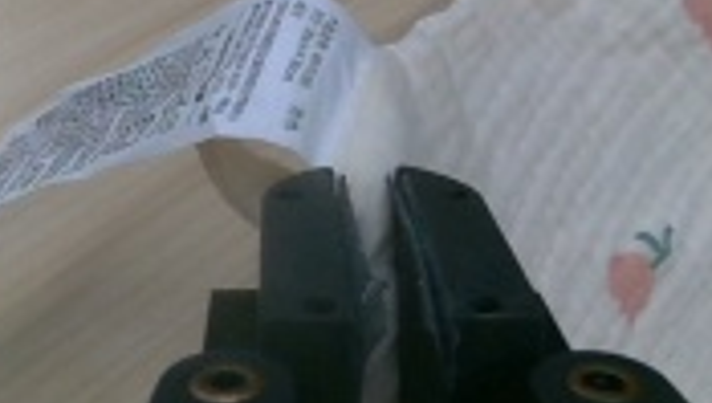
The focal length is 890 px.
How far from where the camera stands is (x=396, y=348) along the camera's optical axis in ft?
0.314

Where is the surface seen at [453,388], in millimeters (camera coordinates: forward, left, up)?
(77, -8, -16)

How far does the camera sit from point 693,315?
8.05 inches

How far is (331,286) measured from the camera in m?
0.081

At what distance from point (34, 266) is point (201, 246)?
39 mm

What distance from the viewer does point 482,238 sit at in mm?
90

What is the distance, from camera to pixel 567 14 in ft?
0.644

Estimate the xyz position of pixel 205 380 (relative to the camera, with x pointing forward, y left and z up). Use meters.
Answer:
(0.070, 0.012, -0.014)

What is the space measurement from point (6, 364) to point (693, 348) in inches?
5.88

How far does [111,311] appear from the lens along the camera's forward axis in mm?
194

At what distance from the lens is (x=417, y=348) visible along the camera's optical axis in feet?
0.289

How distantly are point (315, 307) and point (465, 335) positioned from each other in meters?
0.013

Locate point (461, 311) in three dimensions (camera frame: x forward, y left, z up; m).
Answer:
(0.077, -0.009, -0.009)

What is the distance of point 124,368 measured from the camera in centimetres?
18.6

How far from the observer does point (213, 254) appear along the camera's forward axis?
0.209 m
